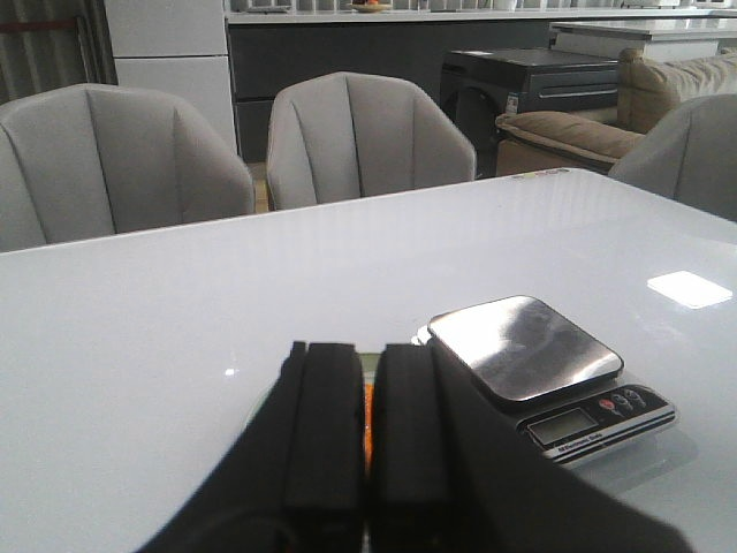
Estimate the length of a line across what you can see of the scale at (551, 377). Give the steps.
Actual span ≈ 19.3 cm
Opposite edges: (470, 307), (625, 444)
Apparent span = √((625 - 470)² + (444 - 307)²) = 207 px
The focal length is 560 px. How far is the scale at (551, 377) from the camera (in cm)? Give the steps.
Depth = focal length · actual span / apparent span = 560 · 19.3 / 207 = 52.2 cm
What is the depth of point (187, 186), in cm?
109.2
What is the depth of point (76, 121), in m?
1.04
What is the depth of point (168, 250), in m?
0.80
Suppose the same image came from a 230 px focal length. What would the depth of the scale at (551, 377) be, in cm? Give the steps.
Depth = focal length · actual span / apparent span = 230 · 19.3 / 207 = 21.4 cm
